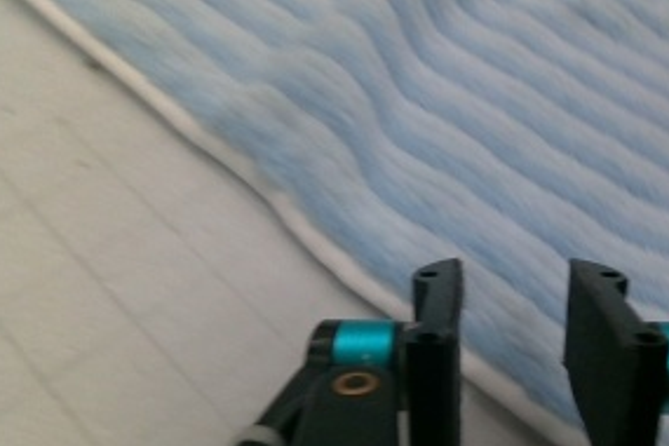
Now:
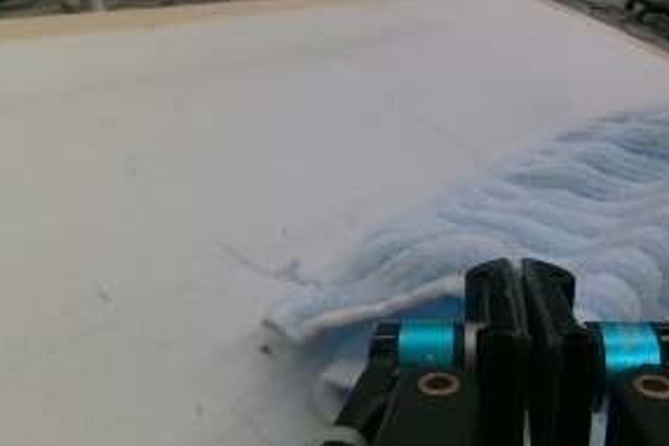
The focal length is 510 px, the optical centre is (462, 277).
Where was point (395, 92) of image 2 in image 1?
out of view
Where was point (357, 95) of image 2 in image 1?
out of view
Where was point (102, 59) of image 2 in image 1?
out of view
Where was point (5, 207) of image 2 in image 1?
out of view
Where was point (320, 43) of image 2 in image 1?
out of view
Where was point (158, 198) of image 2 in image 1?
out of view
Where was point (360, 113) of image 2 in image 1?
out of view
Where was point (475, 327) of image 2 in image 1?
on the gripper
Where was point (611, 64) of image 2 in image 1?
out of view
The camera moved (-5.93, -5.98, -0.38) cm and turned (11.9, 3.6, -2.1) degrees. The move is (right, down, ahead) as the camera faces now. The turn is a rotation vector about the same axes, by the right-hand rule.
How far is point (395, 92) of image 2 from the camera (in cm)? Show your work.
Match in image 1: out of view, so can't triangulate
Estimated depth ~ 32.2 cm
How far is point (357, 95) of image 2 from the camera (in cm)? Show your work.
Match in image 1: out of view, so can't triangulate
Estimated depth ~ 30.6 cm
